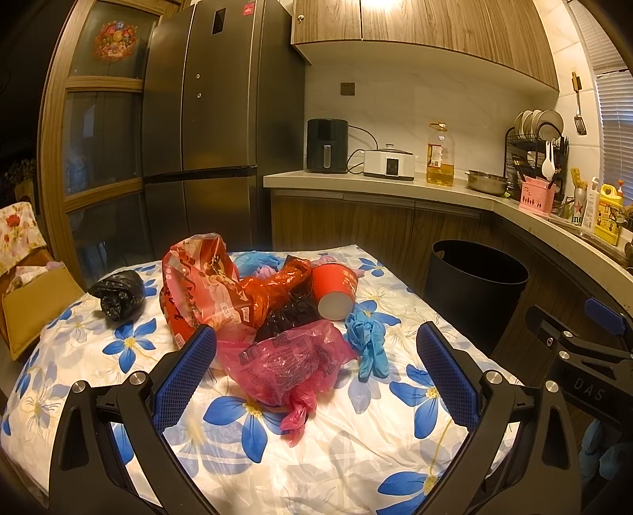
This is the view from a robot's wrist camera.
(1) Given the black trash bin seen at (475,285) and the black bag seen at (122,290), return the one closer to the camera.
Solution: the black bag
